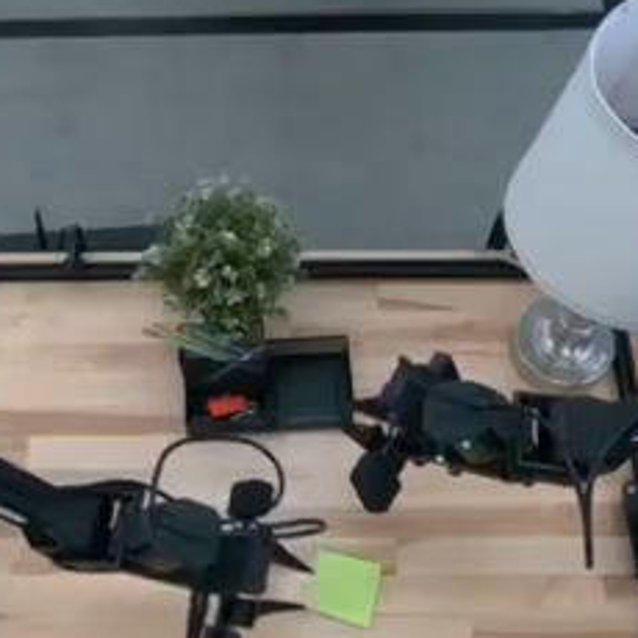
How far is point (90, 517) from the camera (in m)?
0.822
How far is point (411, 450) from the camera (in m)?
0.897
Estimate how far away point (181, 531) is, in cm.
78.1
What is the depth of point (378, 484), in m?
0.866
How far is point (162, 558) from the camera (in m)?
0.787
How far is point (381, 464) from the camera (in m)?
0.870
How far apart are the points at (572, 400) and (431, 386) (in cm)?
13.4
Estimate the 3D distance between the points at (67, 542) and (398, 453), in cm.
33.6
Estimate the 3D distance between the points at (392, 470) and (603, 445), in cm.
20.4
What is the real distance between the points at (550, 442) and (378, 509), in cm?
18.2
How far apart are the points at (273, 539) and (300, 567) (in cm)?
5.3
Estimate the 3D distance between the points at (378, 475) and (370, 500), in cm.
3.2
